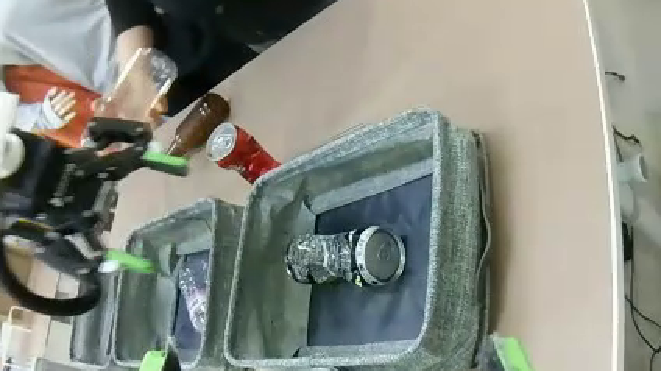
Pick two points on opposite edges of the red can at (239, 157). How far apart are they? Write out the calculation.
Real size ≈ 4.8 cm
Opposite edges: (232, 169), (253, 137)
Size in pixels = √((253 - 232)² + (169 - 137)²) = 38 px
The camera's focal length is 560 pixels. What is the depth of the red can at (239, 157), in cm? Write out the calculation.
Depth = focal length × real size / size in pixels = 560 × 4.8 / 38 = 70.7 cm
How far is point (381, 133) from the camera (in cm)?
51.8
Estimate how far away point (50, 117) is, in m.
1.347
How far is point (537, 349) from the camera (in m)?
0.405
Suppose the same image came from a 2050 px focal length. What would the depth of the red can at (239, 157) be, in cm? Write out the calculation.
Depth = focal length × real size / size in pixels = 2050 × 4.8 / 38 = 258.9 cm
